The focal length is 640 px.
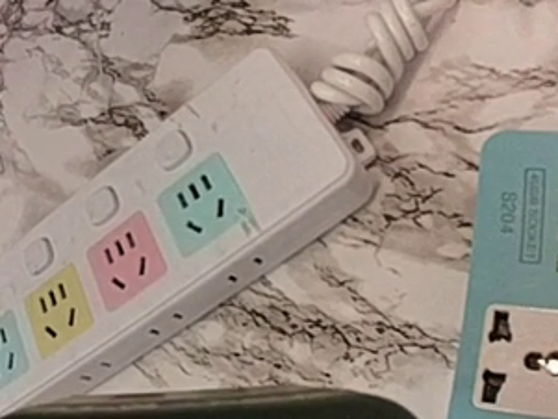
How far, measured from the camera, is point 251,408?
6.7 centimetres

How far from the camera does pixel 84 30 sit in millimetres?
372

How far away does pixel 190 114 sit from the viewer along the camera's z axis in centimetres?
27.6

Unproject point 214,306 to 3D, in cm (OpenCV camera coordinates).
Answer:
(-2.7, 4.2, 27.1)

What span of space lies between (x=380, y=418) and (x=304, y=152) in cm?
18.3

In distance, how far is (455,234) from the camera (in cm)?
24.5

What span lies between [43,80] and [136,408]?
348 mm

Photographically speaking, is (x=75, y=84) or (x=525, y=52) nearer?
(x=525, y=52)

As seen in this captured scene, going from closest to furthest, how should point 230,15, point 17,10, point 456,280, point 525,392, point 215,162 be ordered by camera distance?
point 525,392 → point 456,280 → point 215,162 → point 230,15 → point 17,10

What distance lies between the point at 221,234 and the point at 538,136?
125 mm

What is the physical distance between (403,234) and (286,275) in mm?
52

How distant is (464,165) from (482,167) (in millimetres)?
35

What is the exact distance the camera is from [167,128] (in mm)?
280

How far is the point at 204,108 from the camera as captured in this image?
0.898 feet

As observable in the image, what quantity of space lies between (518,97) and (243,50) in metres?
0.137

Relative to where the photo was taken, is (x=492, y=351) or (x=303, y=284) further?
(x=303, y=284)

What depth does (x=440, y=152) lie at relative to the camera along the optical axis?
258 mm

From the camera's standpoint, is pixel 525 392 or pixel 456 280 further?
pixel 456 280

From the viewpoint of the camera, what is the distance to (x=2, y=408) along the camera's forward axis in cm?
26.9

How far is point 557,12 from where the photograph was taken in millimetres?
255

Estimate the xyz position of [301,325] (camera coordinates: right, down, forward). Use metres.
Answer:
(0.009, 0.047, 0.259)

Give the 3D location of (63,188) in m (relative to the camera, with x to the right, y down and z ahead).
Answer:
(-0.117, -0.012, 0.336)

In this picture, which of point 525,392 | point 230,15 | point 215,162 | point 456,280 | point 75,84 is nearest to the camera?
point 525,392
